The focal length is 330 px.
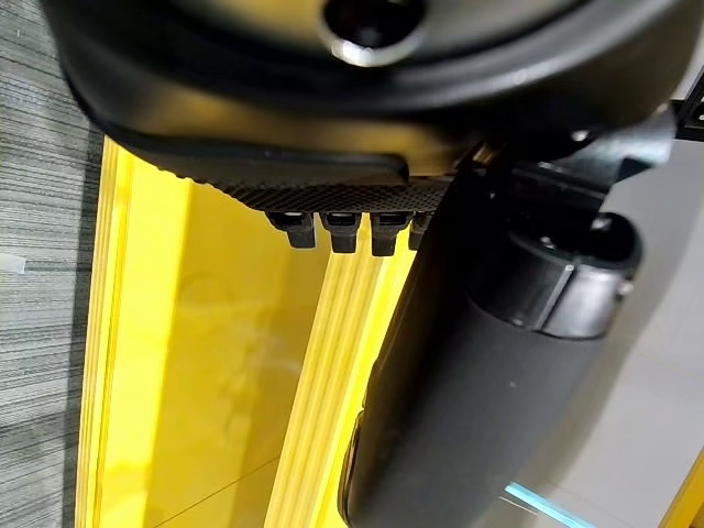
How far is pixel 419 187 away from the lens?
0.274 ft

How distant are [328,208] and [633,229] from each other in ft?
0.248

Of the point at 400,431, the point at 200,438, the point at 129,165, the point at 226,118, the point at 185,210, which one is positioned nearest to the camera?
the point at 226,118

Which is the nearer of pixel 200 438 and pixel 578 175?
pixel 578 175

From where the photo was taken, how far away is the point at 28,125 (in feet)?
1.526

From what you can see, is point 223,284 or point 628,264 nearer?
point 628,264

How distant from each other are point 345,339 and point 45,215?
0.573 m

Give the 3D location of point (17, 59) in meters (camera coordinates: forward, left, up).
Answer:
(0.432, 0.474, 0.295)

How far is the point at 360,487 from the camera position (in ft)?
0.286

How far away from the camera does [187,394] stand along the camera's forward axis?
593mm

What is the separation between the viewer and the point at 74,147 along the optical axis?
51.5cm

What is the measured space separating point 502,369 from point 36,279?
728 millimetres

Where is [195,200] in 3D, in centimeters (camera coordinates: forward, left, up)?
(49.2, 25.5, 11.4)

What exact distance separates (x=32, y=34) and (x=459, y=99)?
68.3 cm

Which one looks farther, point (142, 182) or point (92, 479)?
point (92, 479)

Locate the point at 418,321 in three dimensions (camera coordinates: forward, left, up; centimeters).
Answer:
(6.7, -1.0, -0.9)

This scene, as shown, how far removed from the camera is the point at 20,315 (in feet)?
1.726

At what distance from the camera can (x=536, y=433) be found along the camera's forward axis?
0.067 meters

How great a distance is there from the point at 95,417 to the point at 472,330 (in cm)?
62.0

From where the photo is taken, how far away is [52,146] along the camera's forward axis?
494 mm

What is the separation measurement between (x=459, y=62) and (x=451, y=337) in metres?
0.044

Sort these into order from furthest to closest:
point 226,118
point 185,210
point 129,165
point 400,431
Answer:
point 185,210 → point 129,165 → point 400,431 → point 226,118

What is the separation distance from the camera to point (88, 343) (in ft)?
1.559
